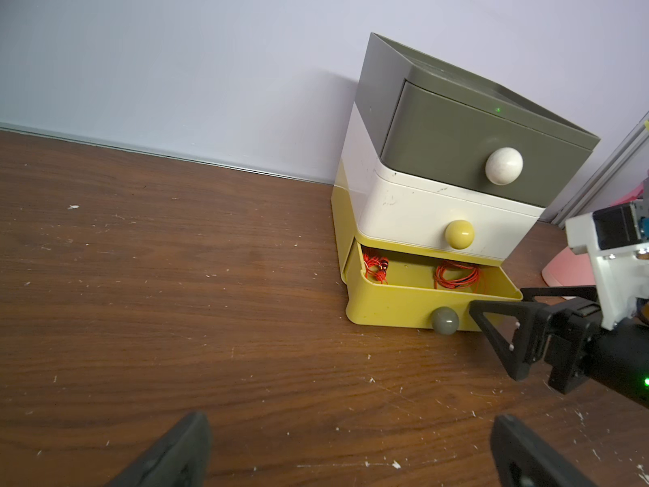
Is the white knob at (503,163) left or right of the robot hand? The white knob at (503,163)? right.
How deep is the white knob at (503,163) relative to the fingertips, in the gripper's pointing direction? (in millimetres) Looks like 181 mm.
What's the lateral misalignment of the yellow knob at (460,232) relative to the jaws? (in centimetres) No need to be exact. I'd say 11 cm to the right.
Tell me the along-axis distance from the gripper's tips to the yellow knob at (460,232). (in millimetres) 201 mm along the approach axis.
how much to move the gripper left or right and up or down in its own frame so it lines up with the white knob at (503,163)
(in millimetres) Move the gripper 125 mm to the right and 55 mm up.
